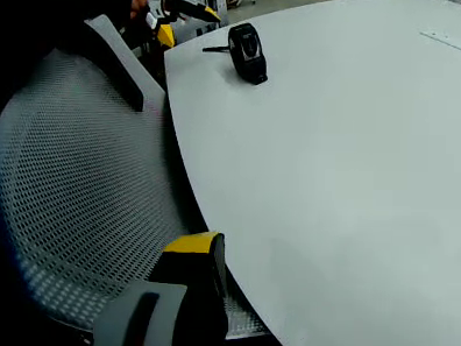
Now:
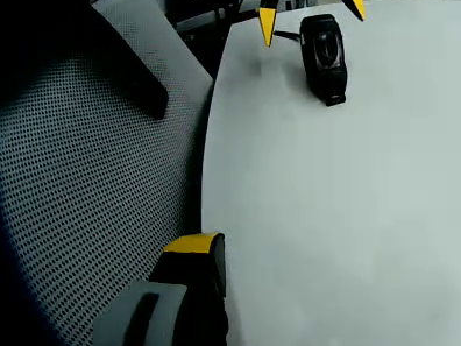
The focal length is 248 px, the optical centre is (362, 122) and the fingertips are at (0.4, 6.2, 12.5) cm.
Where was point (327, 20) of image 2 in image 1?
[246, 26]
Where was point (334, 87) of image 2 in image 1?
[259, 71]
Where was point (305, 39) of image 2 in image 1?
[233, 41]
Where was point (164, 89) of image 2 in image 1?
[140, 90]
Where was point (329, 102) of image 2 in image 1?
[257, 82]
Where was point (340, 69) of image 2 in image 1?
[260, 58]
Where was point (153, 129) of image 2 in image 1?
[134, 122]
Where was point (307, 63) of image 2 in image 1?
[236, 60]
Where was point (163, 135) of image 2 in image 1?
[144, 125]
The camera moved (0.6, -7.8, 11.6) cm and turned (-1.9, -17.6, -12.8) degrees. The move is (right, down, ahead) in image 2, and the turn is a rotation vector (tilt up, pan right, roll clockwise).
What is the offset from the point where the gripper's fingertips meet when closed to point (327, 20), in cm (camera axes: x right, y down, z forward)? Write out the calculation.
In image 1: (246, 26)
Lens distortion: too large to triangulate
Estimated depth ≈ 27.8 cm
Right of the camera ≈ -4.2 cm
Down from the camera ≈ -12.2 cm
From the fingertips = (right, down, depth) - fingertips = (-4.2, -12.2, 27.8) - (0.4, 6.2, 12.5) = (-4.6, -18.4, 15.3) cm
Between the fingers? no
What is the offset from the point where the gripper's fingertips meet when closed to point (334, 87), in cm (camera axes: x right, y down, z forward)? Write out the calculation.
In image 1: (259, 71)
Lens distortion: too large to triangulate
Estimated depth ≈ 28.6 cm
Right of the camera = (x - centre x) × depth / focal length = (334 - 362) × 28.6 / 248 = -3.2 cm
Down from the camera = (y - centre y) × depth / focal length = (87 - 122) × 28.6 / 248 = -4.0 cm
From the fingertips = (right, down, depth) - fingertips = (-3.2, -4.0, 28.6) - (0.4, 6.2, 12.5) = (-3.6, -10.2, 16.1) cm
Between the fingers? no
